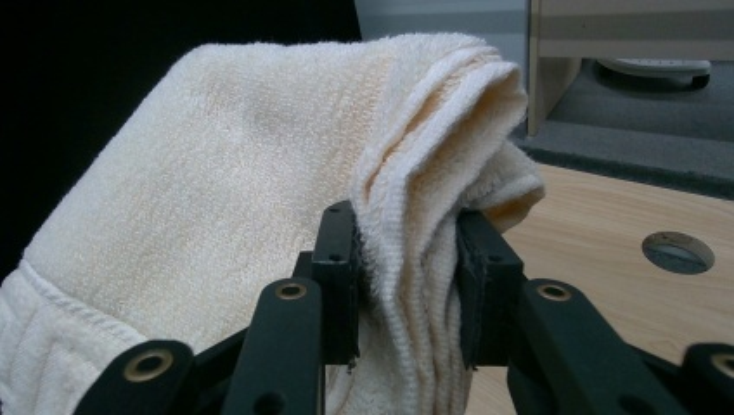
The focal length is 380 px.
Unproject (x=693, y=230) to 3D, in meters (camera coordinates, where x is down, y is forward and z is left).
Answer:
(0.022, 0.337, -0.295)

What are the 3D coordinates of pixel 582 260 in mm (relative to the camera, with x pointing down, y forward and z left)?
(49, 342, -197)

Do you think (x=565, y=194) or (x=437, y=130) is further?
(x=565, y=194)

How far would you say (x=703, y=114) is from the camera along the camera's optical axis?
1.32 m

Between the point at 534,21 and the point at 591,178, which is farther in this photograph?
the point at 534,21

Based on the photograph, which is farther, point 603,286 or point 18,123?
point 18,123

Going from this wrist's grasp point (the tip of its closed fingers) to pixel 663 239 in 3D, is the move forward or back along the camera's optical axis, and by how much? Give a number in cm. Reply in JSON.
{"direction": "forward", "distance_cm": 22.6}

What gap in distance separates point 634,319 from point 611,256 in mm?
64

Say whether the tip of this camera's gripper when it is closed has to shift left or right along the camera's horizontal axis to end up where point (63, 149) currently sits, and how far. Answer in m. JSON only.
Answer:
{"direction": "left", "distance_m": 0.723}

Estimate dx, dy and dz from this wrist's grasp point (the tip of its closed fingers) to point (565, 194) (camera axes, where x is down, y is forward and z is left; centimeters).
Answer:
(-2.0, 29.6, -20.8)

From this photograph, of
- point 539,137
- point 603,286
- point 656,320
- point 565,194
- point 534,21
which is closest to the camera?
point 656,320

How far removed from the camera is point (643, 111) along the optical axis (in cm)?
142.4

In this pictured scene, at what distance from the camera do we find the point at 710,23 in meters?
0.98

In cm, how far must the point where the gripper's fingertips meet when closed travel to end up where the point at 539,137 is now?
153.1

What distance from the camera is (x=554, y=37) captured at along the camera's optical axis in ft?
4.00

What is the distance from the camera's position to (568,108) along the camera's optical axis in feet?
5.11

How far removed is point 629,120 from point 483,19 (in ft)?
2.22

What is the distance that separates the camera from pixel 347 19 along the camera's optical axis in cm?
138.3

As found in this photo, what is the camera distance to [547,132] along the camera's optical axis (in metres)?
1.47

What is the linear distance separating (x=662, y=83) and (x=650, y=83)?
40mm

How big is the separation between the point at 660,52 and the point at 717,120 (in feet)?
1.42

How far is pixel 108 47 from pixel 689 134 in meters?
1.76

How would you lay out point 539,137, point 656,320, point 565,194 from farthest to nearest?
point 539,137 > point 565,194 > point 656,320

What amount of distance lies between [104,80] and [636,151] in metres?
1.60

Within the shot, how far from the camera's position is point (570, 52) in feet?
4.02

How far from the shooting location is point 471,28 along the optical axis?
1.31 metres

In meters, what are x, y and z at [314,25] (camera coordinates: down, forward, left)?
(-0.635, 1.306, 0.182)
